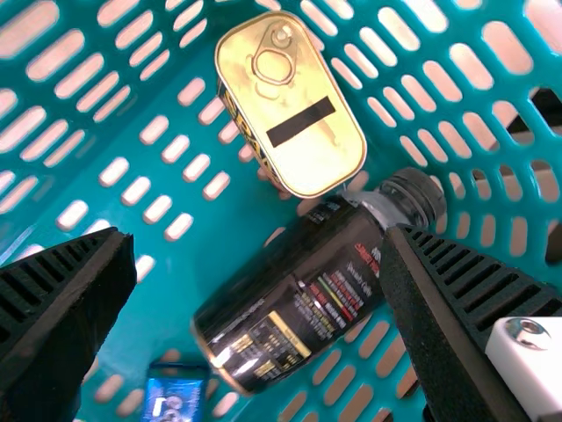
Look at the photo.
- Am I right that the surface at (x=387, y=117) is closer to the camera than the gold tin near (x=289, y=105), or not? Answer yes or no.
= No
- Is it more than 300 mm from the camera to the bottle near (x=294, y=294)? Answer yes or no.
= No
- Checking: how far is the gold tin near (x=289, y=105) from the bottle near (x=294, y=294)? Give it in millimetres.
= 104
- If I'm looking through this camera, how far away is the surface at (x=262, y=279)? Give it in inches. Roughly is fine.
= 7
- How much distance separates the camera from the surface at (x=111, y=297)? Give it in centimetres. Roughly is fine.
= 10
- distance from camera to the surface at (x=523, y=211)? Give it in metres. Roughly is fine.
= 0.18
